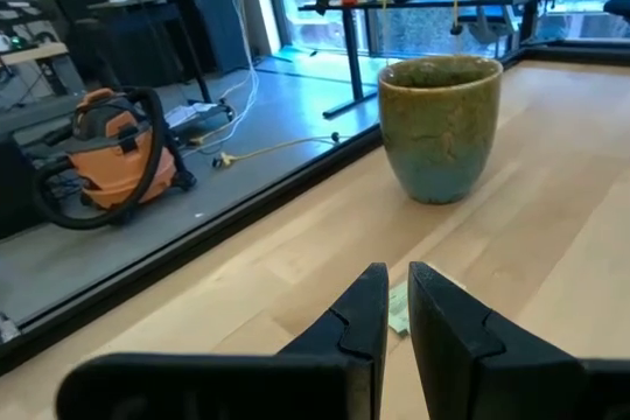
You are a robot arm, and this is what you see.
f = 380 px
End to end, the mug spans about 136 millimetres.
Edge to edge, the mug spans 92 millimetres.
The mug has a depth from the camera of 286 millimetres.
